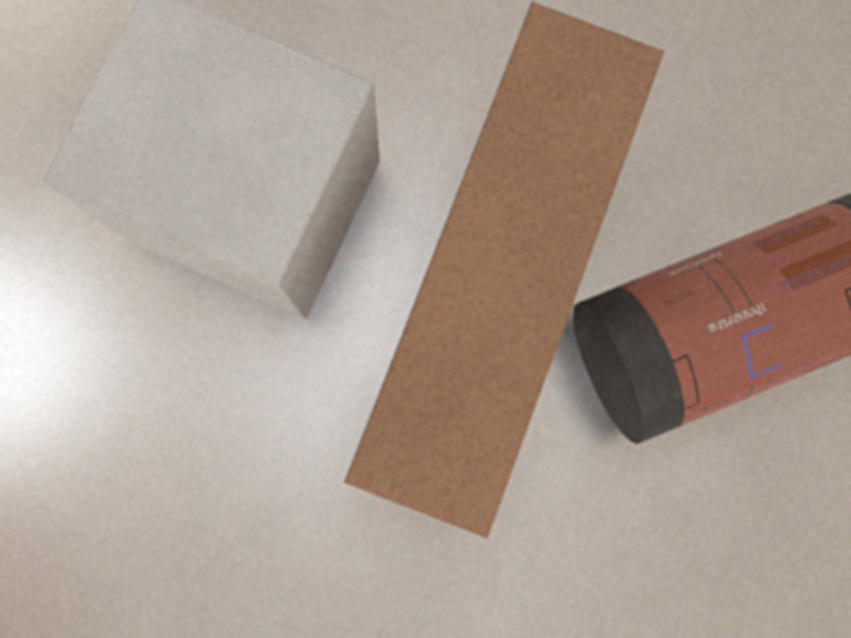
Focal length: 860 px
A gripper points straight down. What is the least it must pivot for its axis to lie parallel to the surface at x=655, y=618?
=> 90°.
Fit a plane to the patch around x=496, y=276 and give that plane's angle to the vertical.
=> 90°.
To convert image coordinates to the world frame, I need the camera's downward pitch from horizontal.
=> 82°.
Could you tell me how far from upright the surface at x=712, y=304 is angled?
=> 73°.
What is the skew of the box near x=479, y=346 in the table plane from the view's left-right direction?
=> 69°.
